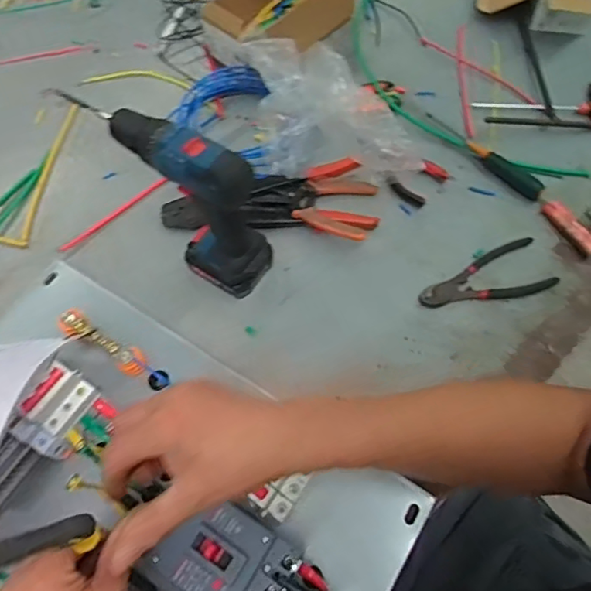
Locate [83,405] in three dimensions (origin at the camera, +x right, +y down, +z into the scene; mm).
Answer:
(-208, 107, 562)

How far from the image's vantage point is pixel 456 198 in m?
0.700

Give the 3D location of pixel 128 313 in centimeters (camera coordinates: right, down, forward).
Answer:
(-18.8, 2.0, 63.3)

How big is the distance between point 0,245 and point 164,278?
223 millimetres

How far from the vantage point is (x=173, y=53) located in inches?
32.64

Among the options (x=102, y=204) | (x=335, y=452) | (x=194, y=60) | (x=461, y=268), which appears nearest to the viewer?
(x=335, y=452)

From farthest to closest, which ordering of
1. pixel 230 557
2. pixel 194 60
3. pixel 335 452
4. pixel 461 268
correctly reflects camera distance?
pixel 194 60 > pixel 461 268 > pixel 230 557 > pixel 335 452

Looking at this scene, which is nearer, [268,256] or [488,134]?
[268,256]

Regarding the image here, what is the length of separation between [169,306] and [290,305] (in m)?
0.138

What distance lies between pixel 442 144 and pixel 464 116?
6.3cm

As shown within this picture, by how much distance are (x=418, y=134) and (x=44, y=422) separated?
550 millimetres

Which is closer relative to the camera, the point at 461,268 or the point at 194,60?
the point at 461,268

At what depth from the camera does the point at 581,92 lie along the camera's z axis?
2.547 ft

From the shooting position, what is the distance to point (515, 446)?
1.286 ft

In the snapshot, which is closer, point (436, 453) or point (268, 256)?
point (436, 453)

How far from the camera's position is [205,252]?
2.049 feet

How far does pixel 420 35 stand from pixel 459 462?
67.3cm

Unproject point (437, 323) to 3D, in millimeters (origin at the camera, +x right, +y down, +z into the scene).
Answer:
(161, 32, 623)

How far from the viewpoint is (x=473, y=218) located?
0.685m

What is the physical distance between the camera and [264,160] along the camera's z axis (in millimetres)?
694

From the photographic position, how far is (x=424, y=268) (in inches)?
25.76

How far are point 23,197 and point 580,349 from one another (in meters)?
1.170

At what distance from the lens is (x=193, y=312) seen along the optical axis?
638 mm
